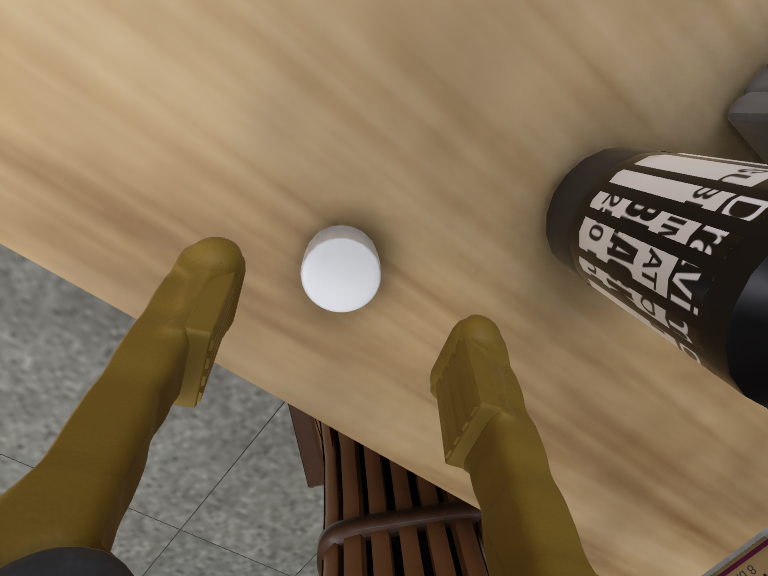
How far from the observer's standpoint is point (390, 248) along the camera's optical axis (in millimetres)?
190

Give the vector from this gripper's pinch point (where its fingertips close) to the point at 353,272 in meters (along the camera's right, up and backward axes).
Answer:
(0.000, 0.016, -0.037)

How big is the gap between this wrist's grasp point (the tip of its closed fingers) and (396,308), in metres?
0.07

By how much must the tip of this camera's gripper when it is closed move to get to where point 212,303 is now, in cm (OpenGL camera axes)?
(-2.7, 0.7, 3.4)

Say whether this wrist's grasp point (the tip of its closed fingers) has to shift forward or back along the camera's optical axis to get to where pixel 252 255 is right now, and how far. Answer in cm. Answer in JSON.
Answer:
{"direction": "forward", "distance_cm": 5.1}

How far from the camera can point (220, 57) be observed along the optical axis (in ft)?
0.52

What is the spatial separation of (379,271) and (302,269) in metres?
0.03

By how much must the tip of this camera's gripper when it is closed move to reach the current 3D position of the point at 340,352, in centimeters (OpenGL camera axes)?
(-0.9, -2.0, -7.2)

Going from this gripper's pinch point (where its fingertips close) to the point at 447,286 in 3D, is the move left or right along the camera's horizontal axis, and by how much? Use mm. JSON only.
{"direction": "right", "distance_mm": 40}

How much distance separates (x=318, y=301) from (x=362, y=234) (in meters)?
0.03

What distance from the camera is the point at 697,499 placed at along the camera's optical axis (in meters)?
0.27

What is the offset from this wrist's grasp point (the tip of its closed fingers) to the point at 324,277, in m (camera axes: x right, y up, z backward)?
(-0.011, 0.014, -0.037)

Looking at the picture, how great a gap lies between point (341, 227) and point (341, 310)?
1.34 inches

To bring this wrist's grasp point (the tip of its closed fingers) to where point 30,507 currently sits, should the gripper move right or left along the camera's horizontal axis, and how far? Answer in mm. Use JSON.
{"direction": "left", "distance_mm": 31}

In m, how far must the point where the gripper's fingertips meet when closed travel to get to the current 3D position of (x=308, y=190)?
0.07

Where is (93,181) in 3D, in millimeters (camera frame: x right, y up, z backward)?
(-111, 41, -170)

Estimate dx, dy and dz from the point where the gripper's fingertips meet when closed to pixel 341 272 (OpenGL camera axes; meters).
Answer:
(-0.005, 0.016, -0.036)

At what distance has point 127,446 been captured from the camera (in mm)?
67

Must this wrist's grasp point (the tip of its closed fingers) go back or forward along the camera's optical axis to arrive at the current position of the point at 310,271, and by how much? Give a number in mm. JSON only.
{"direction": "forward", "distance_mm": 35}

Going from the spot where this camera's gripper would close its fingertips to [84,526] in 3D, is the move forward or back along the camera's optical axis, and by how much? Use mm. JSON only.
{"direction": "back", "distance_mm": 80}
